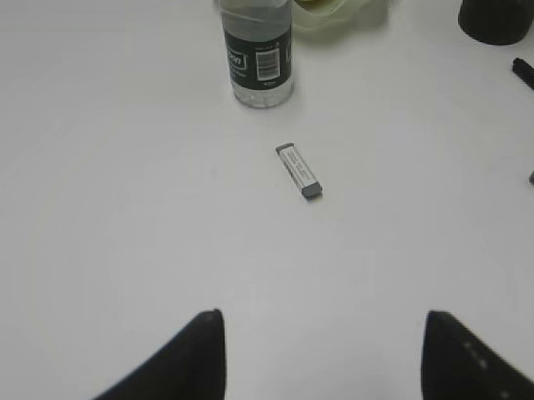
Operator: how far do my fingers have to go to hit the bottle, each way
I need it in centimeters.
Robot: left: 4.8 cm / up: 7.8 cm / forward: 31.2 cm
